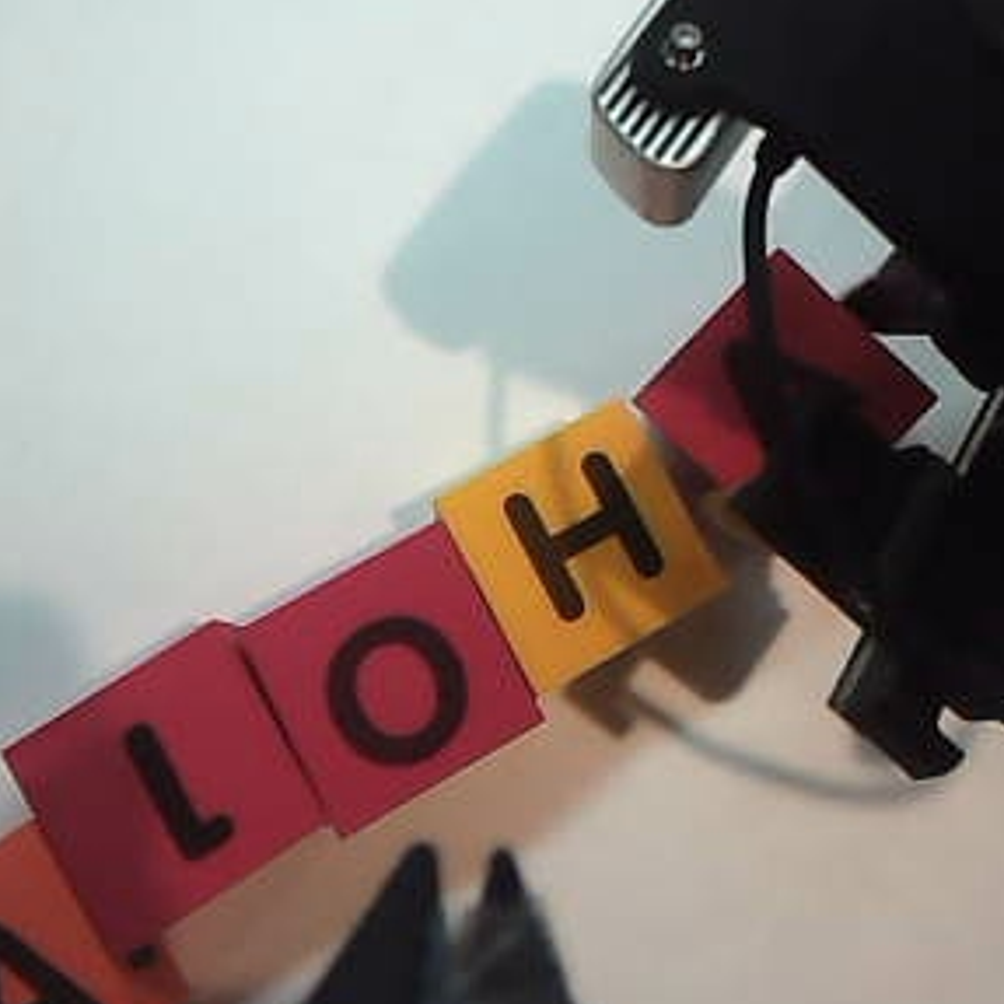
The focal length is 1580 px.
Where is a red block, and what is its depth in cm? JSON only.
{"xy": [166, 788], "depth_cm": 34.2}
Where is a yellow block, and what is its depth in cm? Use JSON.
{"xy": [575, 533], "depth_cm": 36.3}
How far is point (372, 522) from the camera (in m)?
0.408
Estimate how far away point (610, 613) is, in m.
0.358
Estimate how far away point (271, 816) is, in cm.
34.2
